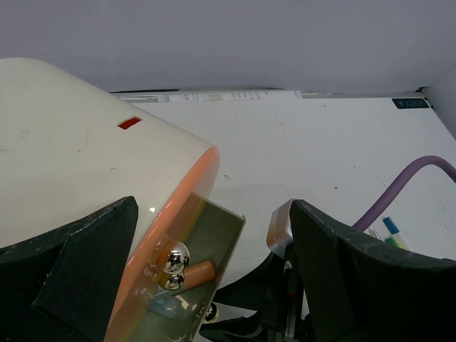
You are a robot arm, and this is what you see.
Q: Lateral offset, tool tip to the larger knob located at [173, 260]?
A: 1 inch to the left.
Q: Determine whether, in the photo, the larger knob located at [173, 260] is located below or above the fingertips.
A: In the photo, the larger knob located at [173, 260] is below the fingertips.
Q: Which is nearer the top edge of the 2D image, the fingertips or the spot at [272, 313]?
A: The fingertips are closer to the top edge than the spot at [272, 313].
